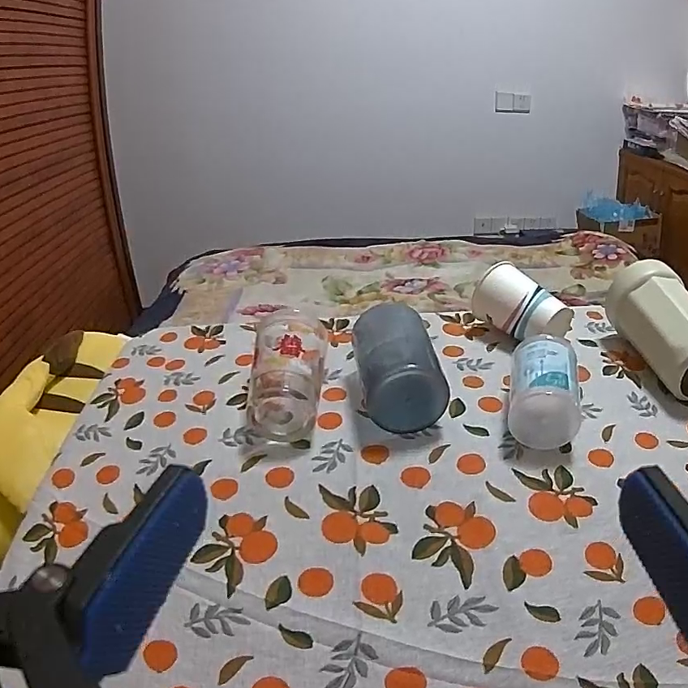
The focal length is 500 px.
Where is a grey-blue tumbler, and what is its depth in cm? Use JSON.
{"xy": [402, 380], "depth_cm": 35.8}
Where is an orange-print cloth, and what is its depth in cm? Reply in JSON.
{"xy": [404, 560], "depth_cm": 27.7}
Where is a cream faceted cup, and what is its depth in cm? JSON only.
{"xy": [668, 328], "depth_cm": 40.9}
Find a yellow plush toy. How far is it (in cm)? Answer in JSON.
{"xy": [15, 438], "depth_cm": 43.0}
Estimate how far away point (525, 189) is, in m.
2.33
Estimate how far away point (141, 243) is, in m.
2.16
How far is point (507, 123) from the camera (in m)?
2.16
